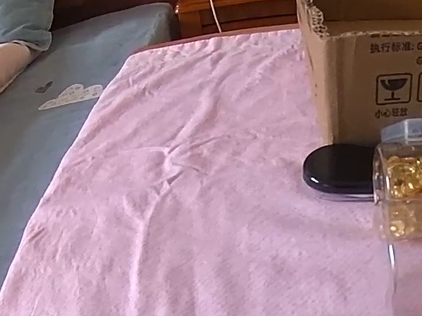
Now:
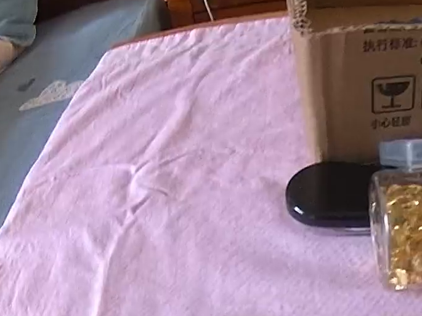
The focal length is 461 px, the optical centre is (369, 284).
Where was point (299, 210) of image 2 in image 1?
[314, 179]
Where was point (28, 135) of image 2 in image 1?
[49, 132]
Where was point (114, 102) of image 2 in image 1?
[143, 98]
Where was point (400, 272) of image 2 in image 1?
[398, 222]
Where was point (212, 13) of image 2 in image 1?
[221, 26]
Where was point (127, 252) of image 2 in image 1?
[165, 215]
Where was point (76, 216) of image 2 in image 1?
[115, 187]
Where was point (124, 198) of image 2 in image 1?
[159, 173]
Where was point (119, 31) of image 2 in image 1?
[133, 41]
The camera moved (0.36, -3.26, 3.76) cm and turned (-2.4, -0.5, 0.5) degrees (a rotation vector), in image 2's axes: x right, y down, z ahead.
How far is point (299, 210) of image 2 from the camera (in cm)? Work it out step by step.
Match in image 1: (314, 179)
Lens distortion: small
Corrected for the turn = (314, 179) rotated by (2.4, 0.5, -0.5) degrees = (317, 159)
Disparity in y = 159 - 210 = -51 px
Pixels from centre = 159 - 284 = -125 px
Depth = (focal length × move down - pixels from centre × move ahead) / disparity = (461 × (-3.26) - (-125) × 3.76) / (-51) = (-1502.86 - (-470)) / (-51) = -1032.86 / (-51) = 20.3 cm
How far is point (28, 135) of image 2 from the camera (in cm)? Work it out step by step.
Match in image 1: (49, 132)
Lens distortion: too large to triangulate
Estimated depth ≈ 43.3 cm
